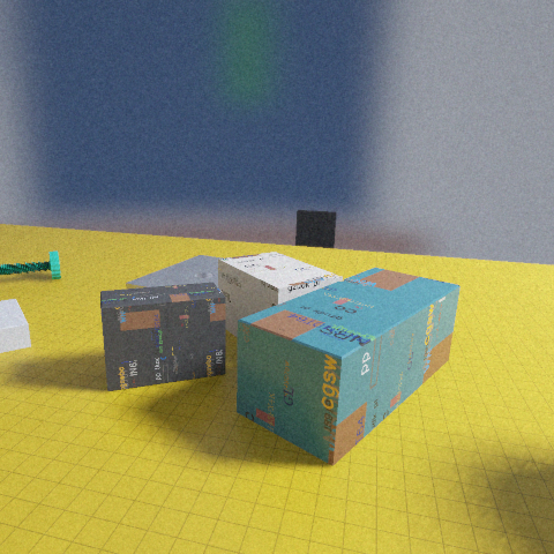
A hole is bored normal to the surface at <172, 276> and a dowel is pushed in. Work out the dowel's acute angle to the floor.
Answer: About 90 degrees.
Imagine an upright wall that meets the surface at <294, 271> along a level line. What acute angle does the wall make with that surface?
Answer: About 90 degrees.
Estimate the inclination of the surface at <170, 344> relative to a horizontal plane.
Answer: About 90 degrees.
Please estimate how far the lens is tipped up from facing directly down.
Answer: About 73 degrees.
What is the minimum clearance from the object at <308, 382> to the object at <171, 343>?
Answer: About 3.4 cm.
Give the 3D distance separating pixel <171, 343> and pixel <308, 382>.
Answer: About 9.5 cm.
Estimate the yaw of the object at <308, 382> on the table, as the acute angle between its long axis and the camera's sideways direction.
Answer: About 51 degrees.
